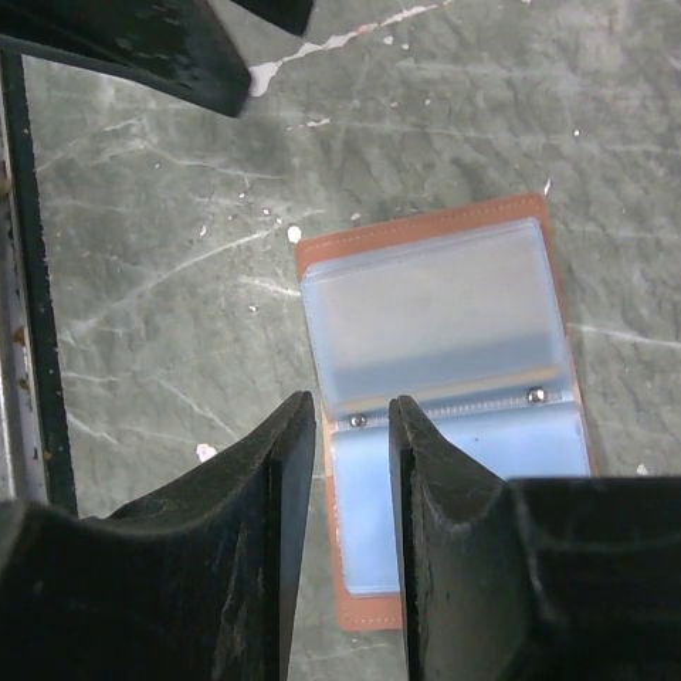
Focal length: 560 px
The gripper must shift which way to line up with the card holder at (x=433, y=308), left or right?
right

If we only count the gripper's forward direction, how far is the card holder at (x=433, y=308) from the fingertips? A rough figure will do. Don't use digits.
seven centimetres

